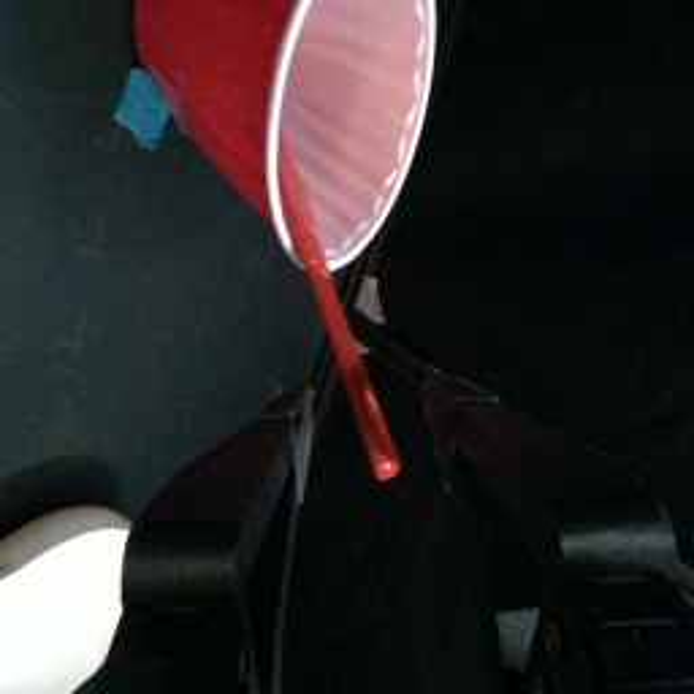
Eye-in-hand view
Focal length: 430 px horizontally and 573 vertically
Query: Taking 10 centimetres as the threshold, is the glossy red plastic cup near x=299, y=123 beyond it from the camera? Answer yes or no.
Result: yes
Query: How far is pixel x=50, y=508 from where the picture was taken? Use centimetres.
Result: around 25.2 centimetres
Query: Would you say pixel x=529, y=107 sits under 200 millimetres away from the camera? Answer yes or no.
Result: no
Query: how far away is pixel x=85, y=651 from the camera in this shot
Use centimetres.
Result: around 28.7 centimetres
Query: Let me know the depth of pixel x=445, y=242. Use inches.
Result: around 16.3 inches
